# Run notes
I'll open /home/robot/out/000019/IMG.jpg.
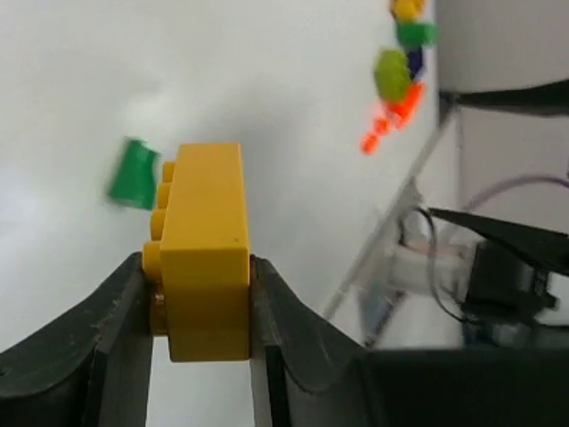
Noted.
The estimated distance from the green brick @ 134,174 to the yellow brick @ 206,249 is 16 centimetres.
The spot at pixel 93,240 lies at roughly 26 centimetres from the camera.
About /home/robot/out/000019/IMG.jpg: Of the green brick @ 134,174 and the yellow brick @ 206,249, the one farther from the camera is the green brick.
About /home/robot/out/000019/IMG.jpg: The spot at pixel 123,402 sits 9 centimetres from the camera.
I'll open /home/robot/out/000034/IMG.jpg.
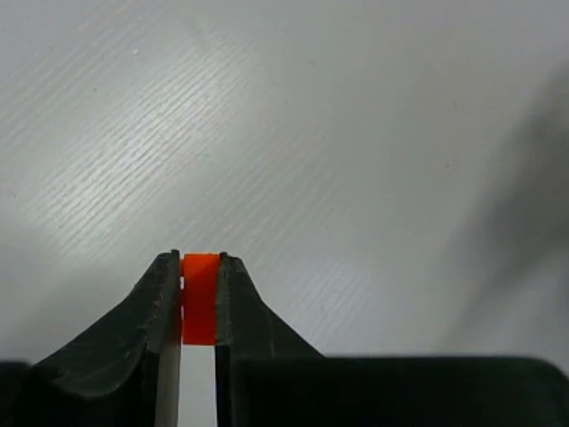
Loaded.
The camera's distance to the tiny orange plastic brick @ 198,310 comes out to 13 centimetres.
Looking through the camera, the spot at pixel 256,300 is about 11 centimetres away.
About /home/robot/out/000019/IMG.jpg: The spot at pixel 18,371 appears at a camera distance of 7 centimetres.
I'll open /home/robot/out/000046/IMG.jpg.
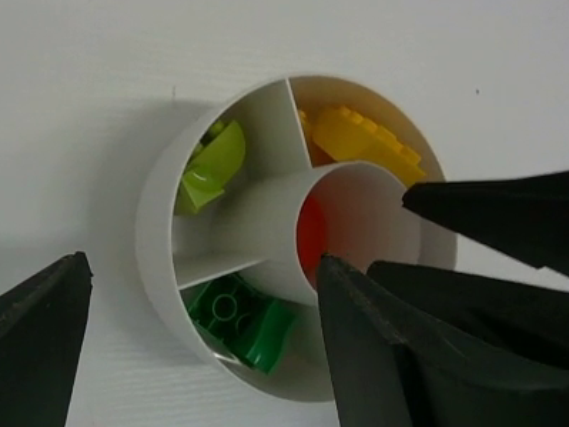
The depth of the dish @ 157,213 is 24 centimetres.
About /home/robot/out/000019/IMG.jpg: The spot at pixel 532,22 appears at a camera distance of 74 centimetres.
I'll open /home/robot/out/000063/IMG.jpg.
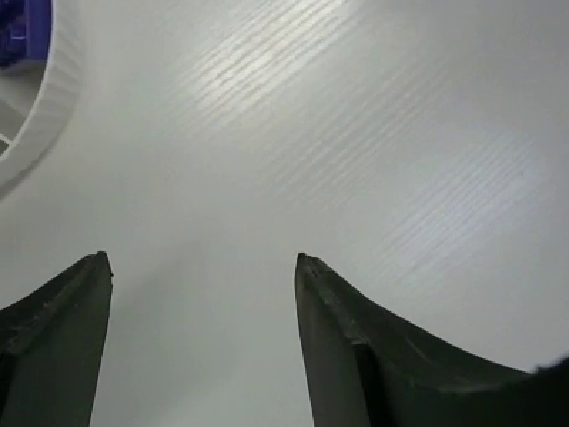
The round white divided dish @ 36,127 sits 19 centimetres from the camera.
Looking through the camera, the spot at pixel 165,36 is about 27 centimetres away.
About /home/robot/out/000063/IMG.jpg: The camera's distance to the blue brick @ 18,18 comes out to 19 centimetres.
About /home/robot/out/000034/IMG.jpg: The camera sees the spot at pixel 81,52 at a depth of 27 centimetres.
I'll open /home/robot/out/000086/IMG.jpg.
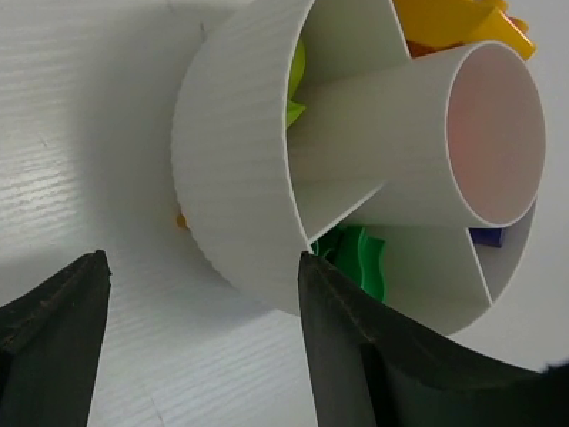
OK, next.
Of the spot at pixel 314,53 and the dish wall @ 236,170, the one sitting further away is the spot at pixel 314,53.
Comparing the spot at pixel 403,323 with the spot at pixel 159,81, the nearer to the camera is the spot at pixel 403,323.
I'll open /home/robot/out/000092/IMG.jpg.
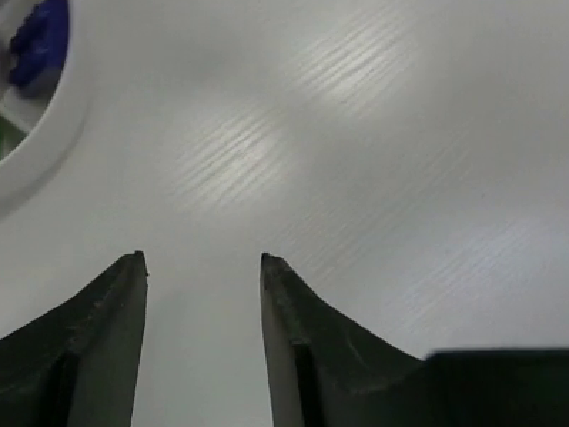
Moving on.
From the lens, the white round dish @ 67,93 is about 23 centimetres away.
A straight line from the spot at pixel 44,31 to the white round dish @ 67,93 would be 3 centimetres long.
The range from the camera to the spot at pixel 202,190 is 32 centimetres.
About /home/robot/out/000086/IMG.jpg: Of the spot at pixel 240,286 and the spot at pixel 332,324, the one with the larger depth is the spot at pixel 240,286.
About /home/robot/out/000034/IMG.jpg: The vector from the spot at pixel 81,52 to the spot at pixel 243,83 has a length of 9 centimetres.
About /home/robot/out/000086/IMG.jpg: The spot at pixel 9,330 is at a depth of 9 centimetres.
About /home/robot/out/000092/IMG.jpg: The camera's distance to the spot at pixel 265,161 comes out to 33 centimetres.
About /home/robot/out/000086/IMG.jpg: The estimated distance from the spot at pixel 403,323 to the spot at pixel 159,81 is 18 centimetres.
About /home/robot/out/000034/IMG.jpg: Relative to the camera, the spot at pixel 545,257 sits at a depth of 39 centimetres.
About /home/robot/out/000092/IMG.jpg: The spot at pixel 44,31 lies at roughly 22 centimetres from the camera.
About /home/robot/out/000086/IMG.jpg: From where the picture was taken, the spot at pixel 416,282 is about 25 centimetres away.
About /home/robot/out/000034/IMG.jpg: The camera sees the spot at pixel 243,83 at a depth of 30 centimetres.
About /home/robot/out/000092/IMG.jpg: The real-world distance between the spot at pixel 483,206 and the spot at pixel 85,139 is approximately 24 centimetres.
